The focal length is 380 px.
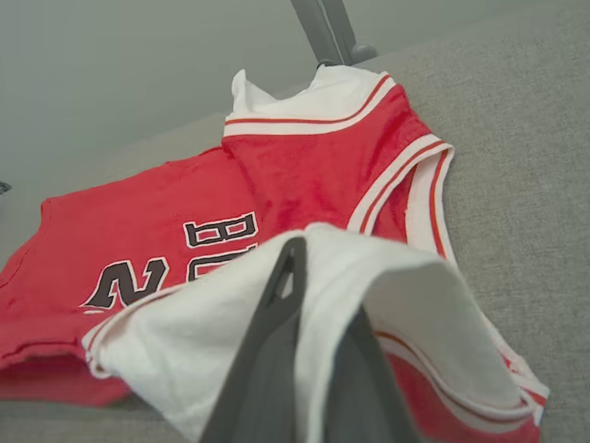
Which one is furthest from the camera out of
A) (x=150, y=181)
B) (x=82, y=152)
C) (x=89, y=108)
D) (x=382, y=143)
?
(x=82, y=152)

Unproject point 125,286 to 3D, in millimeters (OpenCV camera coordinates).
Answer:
(-131, 50, 296)

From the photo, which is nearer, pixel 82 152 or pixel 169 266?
pixel 169 266

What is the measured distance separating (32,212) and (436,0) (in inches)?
25.25

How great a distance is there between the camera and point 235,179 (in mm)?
321

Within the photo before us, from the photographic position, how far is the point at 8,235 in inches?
18.42

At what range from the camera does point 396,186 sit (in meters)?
0.240

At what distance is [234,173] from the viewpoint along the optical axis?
32.7 cm

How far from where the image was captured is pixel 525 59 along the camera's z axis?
0.277 meters

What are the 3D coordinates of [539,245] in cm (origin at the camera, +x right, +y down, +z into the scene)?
(12.3, 1.2, 19.2)

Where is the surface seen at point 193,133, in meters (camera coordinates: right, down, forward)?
(-0.114, -0.098, 0.427)

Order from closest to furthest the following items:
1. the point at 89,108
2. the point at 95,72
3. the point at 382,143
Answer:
the point at 382,143 < the point at 95,72 < the point at 89,108

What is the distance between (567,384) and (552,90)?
0.187 metres

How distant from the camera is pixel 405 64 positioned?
0.341m

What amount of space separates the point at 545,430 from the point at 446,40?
31.4 centimetres

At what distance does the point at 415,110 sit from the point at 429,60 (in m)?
0.073

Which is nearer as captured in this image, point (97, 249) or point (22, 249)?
point (97, 249)

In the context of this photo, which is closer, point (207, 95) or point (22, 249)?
point (22, 249)

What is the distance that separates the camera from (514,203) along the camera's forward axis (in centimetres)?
21.0

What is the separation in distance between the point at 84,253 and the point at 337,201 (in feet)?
0.812

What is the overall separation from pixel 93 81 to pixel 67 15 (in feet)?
0.429

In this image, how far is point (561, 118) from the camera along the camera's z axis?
0.756 feet

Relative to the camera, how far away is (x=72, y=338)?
0.209 m
